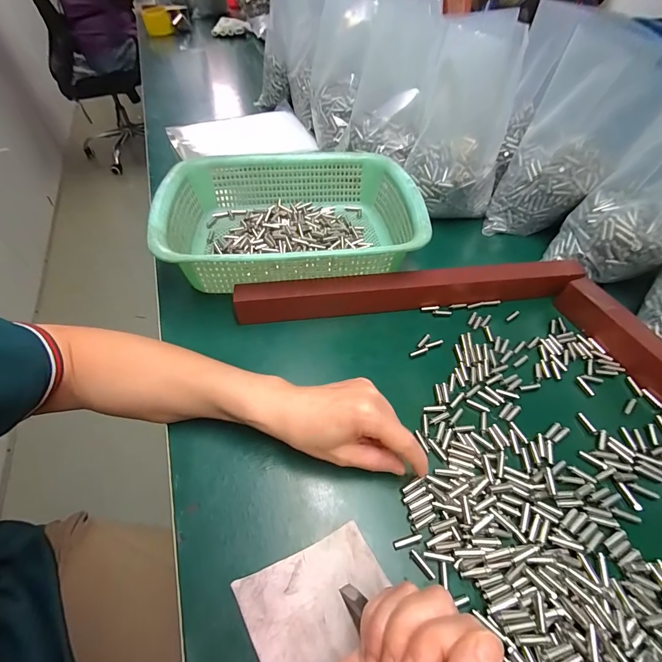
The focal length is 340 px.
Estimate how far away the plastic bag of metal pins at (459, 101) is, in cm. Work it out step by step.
Edges: (489, 10), (439, 217)
True size ≈ 28.7 cm
Size in the image = √((489 - 439)² + (217 - 10)²) = 213 px
Distance = focal length · true size / size in the image = 340 · 28.7 / 213 = 45.8 cm
